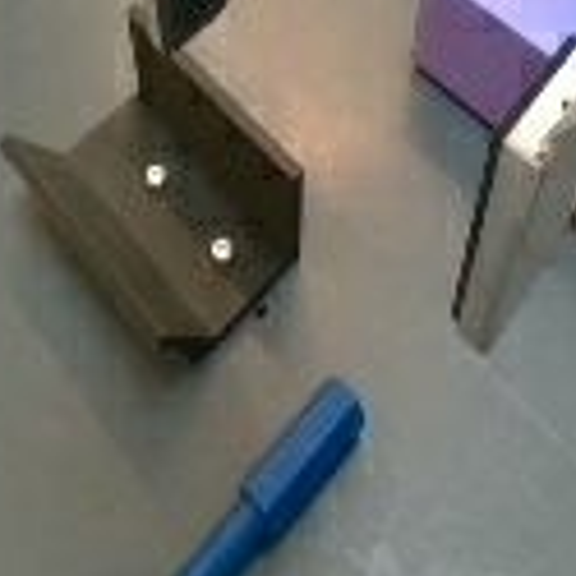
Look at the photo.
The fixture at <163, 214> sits 36.2 centimeters from the camera.
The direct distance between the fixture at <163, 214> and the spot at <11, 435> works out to 10.7 centimeters.
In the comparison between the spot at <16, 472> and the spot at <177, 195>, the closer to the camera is the spot at <16, 472>.
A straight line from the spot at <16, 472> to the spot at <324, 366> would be 14.1 centimeters long.
